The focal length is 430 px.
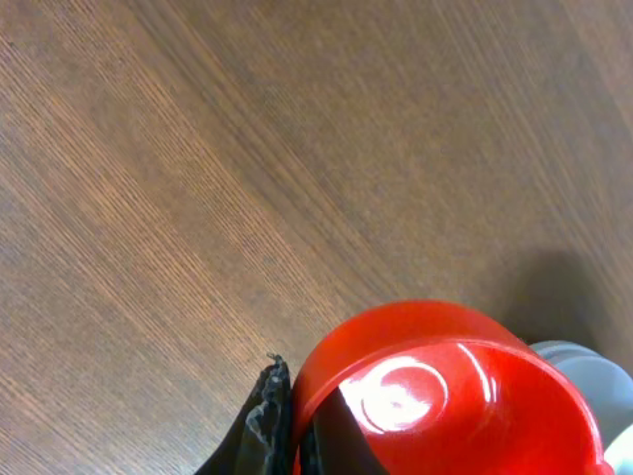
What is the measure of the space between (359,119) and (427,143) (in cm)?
5.3

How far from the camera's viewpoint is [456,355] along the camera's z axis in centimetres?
10.2

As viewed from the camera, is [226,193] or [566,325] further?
[566,325]

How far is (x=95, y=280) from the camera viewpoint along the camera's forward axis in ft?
0.75

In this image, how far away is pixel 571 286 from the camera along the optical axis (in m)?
0.35

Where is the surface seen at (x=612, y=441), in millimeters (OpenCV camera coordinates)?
(169, 116, 246)

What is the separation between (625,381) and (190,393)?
302 mm

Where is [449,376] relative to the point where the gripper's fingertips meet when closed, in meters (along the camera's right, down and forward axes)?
(0.035, 0.000, 0.009)

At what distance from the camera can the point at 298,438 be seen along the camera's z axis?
0.226ft

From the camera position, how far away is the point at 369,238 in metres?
0.28

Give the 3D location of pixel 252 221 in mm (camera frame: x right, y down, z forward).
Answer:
(-39, -10, 257)

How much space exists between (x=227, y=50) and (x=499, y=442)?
0.23 m

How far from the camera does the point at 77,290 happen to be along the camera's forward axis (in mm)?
227

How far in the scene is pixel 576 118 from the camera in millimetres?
341

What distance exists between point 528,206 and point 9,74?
0.34 m

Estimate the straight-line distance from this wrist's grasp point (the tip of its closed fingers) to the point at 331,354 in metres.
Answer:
0.02

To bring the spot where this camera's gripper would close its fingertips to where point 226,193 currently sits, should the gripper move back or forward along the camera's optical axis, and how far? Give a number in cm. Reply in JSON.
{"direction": "forward", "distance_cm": 15.6}

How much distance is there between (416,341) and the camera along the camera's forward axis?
8.0 cm

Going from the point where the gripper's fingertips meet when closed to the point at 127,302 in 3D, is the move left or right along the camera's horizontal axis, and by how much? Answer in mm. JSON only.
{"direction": "left", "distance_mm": 102}

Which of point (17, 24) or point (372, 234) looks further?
point (372, 234)

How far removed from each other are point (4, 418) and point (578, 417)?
25.9 centimetres

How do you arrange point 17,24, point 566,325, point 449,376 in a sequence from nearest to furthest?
point 449,376
point 17,24
point 566,325

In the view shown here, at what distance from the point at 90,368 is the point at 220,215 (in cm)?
11.0

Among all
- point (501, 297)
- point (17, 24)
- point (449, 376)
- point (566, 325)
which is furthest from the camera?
point (566, 325)

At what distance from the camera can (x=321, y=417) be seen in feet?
0.23

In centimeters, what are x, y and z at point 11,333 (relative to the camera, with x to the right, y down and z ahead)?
(-15.9, 5.0, 21.7)

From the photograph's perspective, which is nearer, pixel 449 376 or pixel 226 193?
pixel 449 376
